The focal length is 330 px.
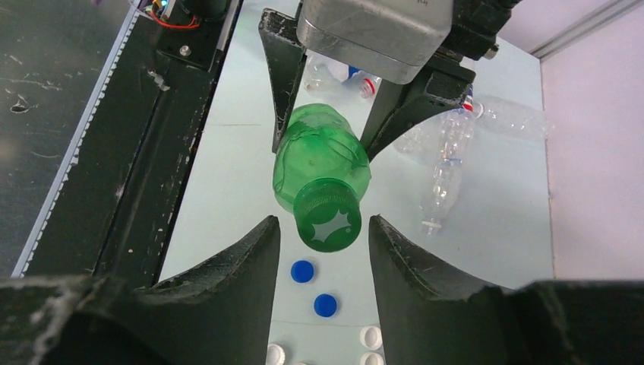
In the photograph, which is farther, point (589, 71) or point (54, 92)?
point (589, 71)

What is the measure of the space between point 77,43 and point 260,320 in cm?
46.9

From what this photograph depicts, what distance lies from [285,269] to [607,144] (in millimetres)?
675

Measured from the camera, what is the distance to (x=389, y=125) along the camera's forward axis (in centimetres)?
19.5

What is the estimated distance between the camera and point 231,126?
46.2 cm

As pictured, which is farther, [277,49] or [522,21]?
[522,21]

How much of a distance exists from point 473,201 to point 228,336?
24.30 inches

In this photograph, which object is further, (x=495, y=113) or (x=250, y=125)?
(x=495, y=113)

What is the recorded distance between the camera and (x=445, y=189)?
0.525 metres

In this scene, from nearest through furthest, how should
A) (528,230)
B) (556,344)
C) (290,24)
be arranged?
(556,344) < (290,24) < (528,230)

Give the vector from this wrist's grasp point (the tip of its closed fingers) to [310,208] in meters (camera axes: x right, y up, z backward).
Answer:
(-0.005, 0.007, 0.006)

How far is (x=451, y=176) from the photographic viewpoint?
1.739 feet

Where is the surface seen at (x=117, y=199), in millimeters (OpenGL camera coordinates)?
(-244, -20, -382)

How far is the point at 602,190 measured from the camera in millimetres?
630

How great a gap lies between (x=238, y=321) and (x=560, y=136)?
873 millimetres

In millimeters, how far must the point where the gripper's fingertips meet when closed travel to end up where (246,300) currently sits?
65

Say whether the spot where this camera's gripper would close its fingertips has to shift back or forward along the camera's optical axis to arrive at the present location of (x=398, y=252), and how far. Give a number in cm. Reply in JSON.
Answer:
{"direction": "back", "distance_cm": 5.2}

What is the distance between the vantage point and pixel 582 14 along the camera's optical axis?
723 millimetres

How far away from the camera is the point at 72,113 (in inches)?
15.14

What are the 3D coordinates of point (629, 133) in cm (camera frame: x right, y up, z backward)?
(57.7, 9.4, -61.4)

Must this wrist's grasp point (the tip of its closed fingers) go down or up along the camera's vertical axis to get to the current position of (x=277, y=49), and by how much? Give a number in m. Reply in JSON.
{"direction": "up", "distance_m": 0.082}

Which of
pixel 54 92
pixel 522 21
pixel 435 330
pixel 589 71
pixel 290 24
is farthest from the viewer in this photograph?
pixel 522 21

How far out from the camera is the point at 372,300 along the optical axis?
485mm

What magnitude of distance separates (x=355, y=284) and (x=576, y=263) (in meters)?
0.482

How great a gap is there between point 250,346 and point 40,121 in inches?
16.88

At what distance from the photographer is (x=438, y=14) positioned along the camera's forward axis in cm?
8.9

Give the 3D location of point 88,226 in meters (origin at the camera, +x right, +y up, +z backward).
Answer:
(-0.266, -0.050, -0.364)
